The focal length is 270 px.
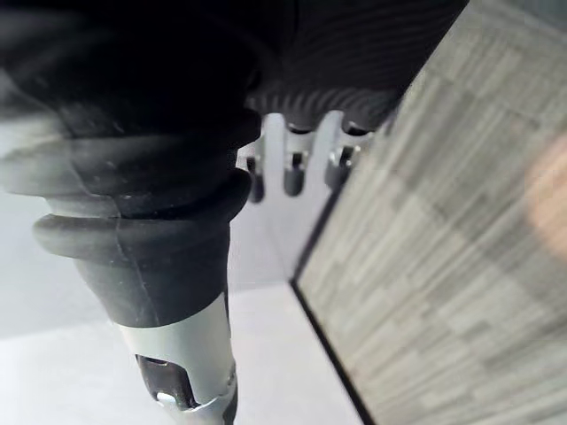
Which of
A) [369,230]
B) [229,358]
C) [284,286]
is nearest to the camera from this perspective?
[229,358]

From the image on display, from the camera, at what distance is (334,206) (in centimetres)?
109.1

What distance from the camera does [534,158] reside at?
1.651 ft

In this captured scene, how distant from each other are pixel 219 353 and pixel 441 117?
2.582 feet

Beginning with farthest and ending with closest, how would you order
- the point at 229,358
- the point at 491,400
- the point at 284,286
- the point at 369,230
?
the point at 284,286 → the point at 369,230 → the point at 491,400 → the point at 229,358

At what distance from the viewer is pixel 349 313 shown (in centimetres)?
108.9

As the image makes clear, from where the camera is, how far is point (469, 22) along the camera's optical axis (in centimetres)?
57.6

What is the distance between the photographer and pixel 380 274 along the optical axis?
90.7cm

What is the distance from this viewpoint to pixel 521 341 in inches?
21.88

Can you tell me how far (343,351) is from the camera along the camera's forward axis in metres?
1.159

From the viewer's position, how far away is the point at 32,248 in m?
0.737

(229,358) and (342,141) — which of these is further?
(342,141)

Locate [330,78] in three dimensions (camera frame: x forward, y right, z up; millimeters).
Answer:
(65, 13, 35)

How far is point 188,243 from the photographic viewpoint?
5.4cm

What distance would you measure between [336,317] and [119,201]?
1.237 meters

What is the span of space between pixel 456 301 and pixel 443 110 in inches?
18.98

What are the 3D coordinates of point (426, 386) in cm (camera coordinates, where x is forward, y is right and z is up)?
(78.7, 45.1, -48.6)

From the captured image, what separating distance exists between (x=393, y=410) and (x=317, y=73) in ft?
3.833

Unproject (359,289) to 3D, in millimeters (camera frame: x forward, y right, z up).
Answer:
(1012, 321, -252)

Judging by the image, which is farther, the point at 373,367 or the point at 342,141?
the point at 373,367

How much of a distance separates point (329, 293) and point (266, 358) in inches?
15.00

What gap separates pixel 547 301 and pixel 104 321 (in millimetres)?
1342

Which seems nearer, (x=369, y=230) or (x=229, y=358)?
(x=229, y=358)
